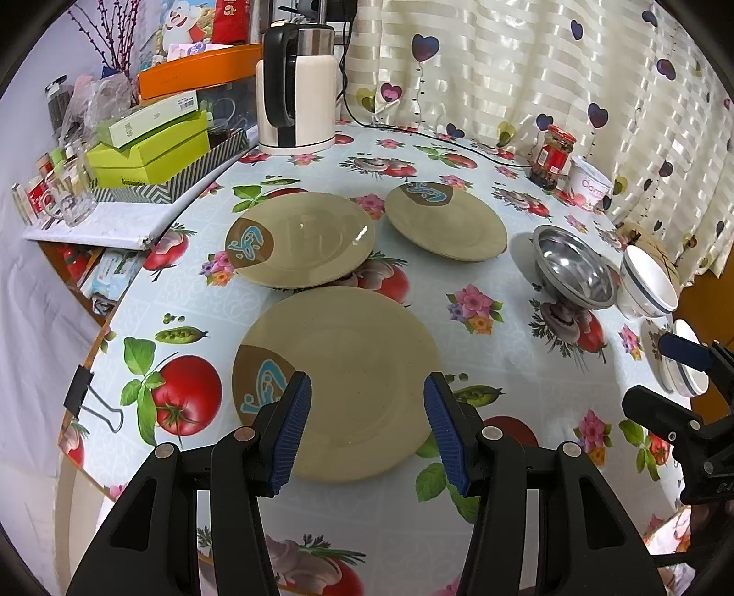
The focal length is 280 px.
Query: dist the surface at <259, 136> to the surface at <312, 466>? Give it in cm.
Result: around 49.6 centimeters
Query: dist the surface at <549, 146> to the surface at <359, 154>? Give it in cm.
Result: around 37.1 centimeters
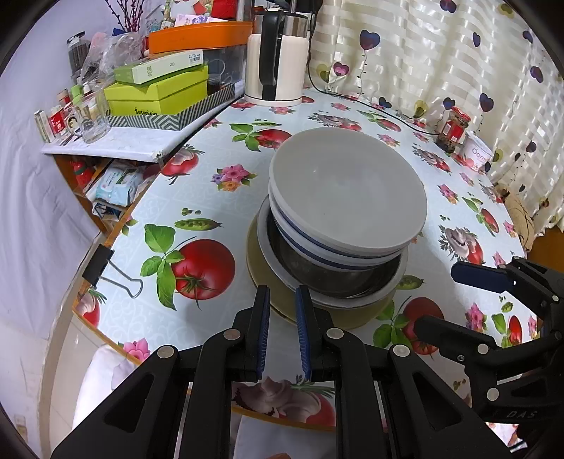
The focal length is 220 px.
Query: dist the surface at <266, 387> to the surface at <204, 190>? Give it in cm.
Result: around 23.1 centimeters
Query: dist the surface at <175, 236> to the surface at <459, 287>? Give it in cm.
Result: around 36.1 centimeters
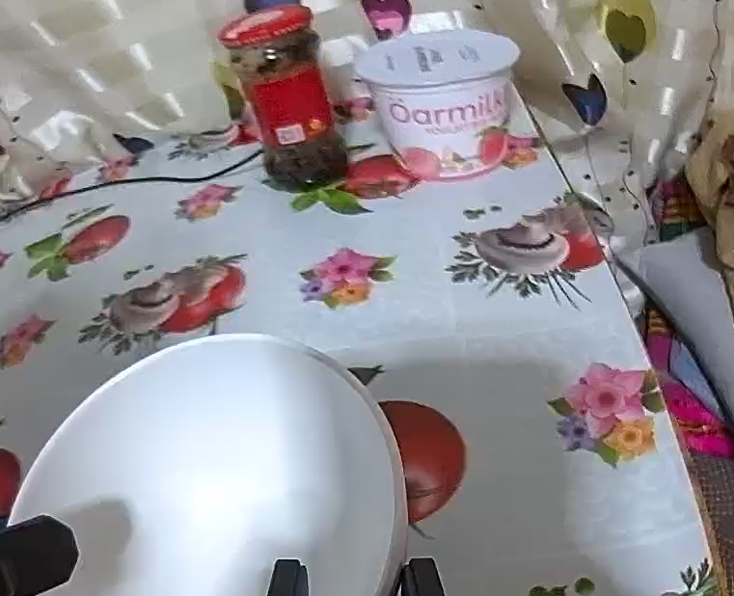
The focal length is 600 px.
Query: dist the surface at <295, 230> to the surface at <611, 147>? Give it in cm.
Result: around 31.7 centimeters
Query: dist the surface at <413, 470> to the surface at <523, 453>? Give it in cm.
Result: around 4.8 centimeters
